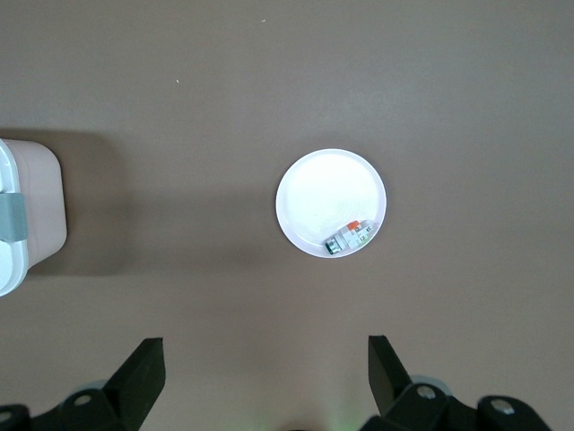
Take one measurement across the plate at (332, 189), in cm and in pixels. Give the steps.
True size ≈ 18.7 cm
Edges: (275, 203), (386, 203)
Size in the image = 386 − 275 = 111 px
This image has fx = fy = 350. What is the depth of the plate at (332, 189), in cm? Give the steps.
Distance = focal length × true size / size in the image = 350 × 18.7 / 111 = 59.0 cm
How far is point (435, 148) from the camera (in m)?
0.578
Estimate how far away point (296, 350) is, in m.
0.656
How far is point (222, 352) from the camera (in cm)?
66.0
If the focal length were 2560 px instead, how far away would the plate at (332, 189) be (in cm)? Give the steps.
Distance = focal length × true size / size in the image = 2560 × 18.7 / 111 = 431.3 cm
